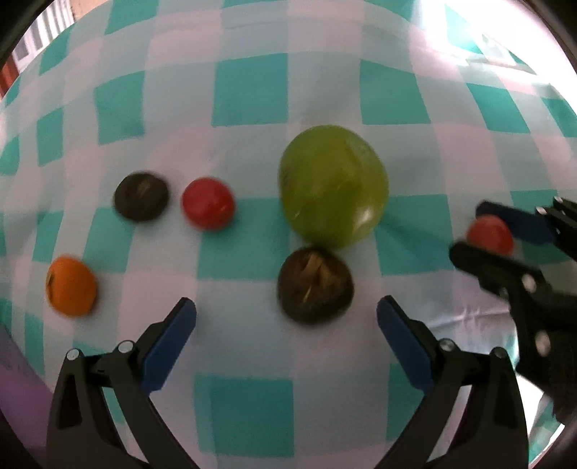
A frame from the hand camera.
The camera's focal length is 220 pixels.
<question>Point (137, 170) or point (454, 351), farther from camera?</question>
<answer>point (137, 170)</answer>
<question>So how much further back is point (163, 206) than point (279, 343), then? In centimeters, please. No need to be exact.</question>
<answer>2 cm</answer>
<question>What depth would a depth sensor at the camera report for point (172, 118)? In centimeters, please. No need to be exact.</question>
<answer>13 cm</answer>
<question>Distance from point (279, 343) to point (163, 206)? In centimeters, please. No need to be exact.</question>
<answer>11 cm</answer>
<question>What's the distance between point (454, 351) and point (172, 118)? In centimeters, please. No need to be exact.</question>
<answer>20 cm</answer>
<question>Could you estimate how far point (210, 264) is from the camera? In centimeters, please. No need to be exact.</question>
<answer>12 cm</answer>
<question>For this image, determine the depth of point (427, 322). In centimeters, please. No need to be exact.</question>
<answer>11 cm</answer>
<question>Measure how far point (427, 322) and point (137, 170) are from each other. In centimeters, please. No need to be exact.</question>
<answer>22 cm</answer>
